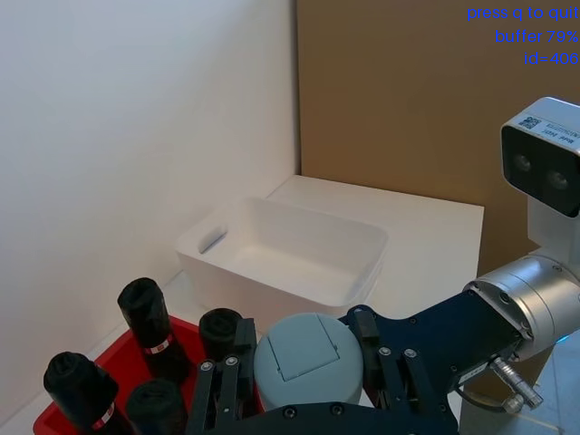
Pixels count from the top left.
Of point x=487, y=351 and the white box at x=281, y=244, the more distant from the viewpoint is the white box at x=281, y=244.
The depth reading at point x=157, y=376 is 17.2 in.
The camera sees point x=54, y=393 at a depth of 12.0 in.
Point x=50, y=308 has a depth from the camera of 18.0 in.
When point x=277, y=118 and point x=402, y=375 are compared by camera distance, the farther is point x=277, y=118.
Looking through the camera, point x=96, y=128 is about 18.4 in away.
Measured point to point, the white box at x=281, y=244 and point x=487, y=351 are 19.4 in apart.
